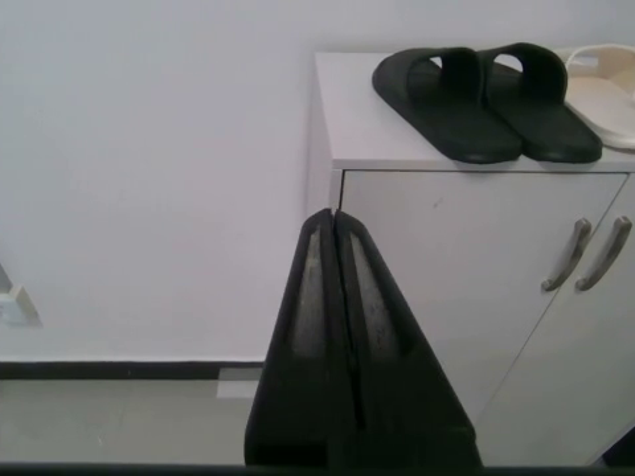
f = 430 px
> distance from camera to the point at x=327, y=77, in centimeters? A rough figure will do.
42 centimeters
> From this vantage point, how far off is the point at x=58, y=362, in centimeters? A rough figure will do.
81 centimeters
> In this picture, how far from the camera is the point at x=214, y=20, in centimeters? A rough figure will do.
46 centimeters
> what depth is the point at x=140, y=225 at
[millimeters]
626 millimeters
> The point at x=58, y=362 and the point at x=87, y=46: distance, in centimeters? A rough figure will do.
63 centimeters
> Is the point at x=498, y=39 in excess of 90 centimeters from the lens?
no
